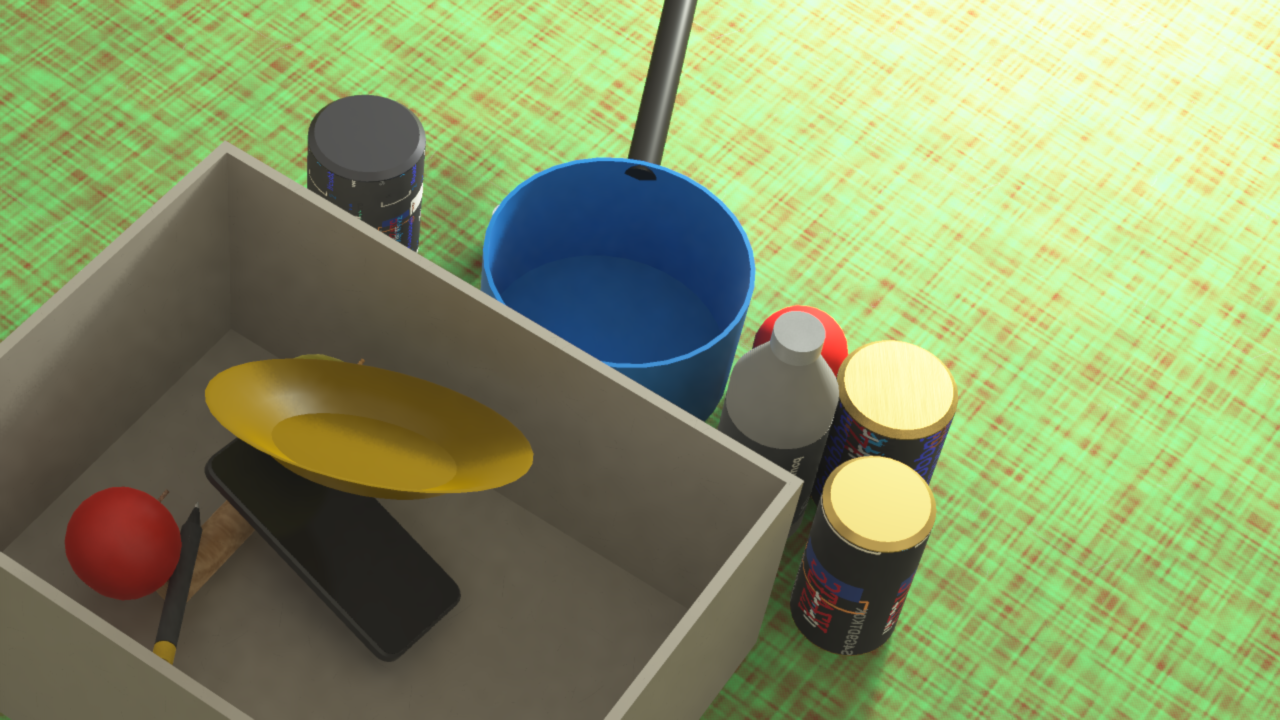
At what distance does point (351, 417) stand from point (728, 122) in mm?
465

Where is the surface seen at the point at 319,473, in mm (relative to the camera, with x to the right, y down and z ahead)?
(-163, 58, 1247)

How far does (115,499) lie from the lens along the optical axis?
4.522 ft

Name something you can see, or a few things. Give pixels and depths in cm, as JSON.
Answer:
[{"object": "can", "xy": [890, 409], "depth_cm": 145.3}]

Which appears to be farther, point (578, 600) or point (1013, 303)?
point (1013, 303)

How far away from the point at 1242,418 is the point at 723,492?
0.43m

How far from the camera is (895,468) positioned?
141.2 centimetres

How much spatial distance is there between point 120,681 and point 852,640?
0.44 metres

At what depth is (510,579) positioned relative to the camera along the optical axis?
1476mm

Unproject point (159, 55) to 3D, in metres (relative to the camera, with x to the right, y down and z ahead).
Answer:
(-0.335, -0.212, 1.710)

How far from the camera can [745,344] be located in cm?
161.2

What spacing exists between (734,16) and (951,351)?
0.33 m

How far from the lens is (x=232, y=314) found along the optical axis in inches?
61.20

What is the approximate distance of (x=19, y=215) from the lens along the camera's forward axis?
63.30 inches

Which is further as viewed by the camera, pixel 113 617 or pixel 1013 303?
pixel 1013 303

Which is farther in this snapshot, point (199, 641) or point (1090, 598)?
point (1090, 598)

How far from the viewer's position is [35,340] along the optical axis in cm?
135.1

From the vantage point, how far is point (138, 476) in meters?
1.49
